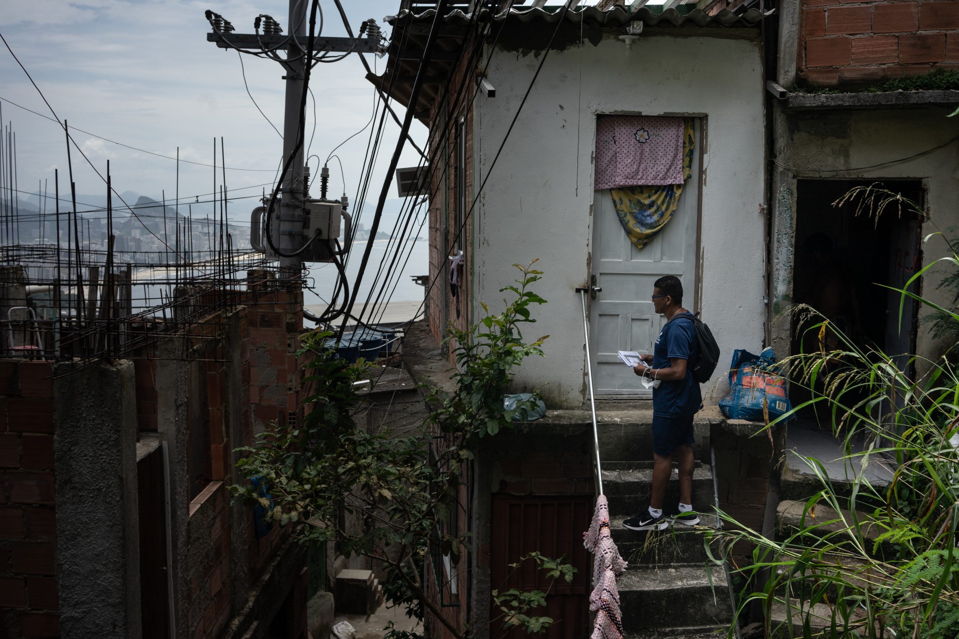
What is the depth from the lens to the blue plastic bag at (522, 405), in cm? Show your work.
Edge pixels: (503, 407), (545, 407)
True size across the view: about 35.0 cm
Size in pixels = 545 - 503 = 42 px
Focal length: about 750 px
Distance = focal length * true size / size in pixels = 750 * 35.0 / 42 = 625.0 cm
